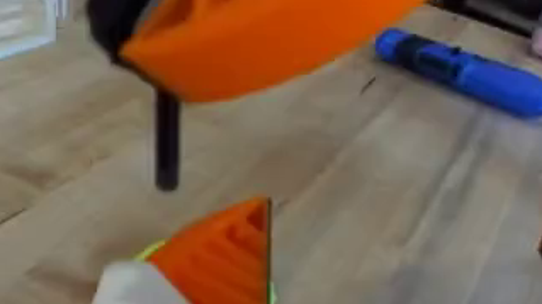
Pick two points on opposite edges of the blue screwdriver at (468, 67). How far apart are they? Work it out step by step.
True size ≈ 4.8 cm
Endpoints: (459, 94), (474, 52)
Size in pixels = √((474 - 459)² + (94 - 52)²) = 45 px
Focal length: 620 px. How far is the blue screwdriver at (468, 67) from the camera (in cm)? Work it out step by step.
Depth = focal length · true size / size in pixels = 620 · 4.8 / 45 = 66.1 cm
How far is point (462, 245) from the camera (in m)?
0.478
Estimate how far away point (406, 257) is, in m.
0.454
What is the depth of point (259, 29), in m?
0.100
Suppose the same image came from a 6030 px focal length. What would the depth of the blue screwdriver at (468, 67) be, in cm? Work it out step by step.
Depth = focal length · true size / size in pixels = 6030 · 4.8 / 45 = 643.2 cm
